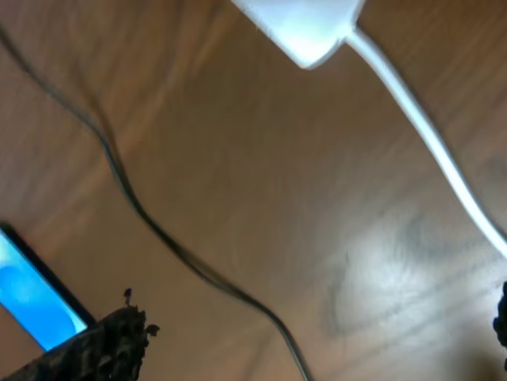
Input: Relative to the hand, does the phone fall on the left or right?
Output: left
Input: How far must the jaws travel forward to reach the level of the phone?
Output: 20.4 centimeters
